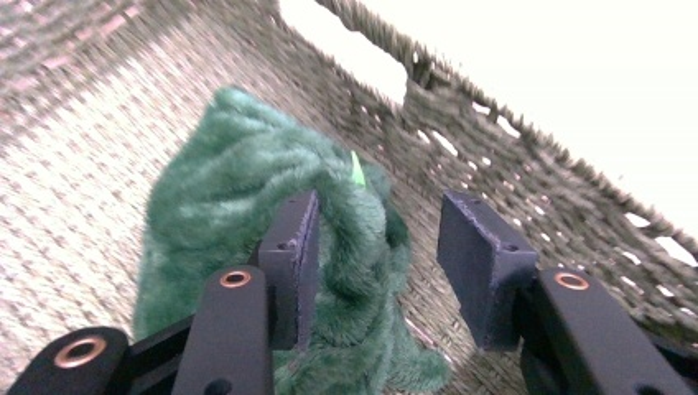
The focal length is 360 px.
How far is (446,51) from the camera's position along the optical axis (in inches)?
4.41

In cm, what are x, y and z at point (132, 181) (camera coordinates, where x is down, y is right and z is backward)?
(-1.0, -14.0, -23.0)

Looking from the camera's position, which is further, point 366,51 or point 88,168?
point 88,168

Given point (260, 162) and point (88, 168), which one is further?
point (88, 168)

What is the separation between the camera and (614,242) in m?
0.12

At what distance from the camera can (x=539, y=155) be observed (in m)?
0.11

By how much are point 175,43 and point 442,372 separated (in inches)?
11.00

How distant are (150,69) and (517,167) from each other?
254 millimetres

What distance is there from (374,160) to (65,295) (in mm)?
202

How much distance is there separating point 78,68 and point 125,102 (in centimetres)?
5.0

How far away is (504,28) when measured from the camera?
0.859ft

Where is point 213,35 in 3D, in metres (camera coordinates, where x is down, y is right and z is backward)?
(-0.120, -0.101, -0.263)

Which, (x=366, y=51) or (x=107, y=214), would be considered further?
(x=107, y=214)

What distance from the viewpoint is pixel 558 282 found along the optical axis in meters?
0.07

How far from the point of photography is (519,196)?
14.2cm

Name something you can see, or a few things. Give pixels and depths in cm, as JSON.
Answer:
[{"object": "basket wall", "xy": [494, 140], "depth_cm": 12.4}, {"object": "cloth", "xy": [239, 180], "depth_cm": 14.8}]

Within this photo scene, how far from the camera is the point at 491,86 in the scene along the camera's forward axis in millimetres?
108

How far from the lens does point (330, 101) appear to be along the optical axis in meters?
0.21
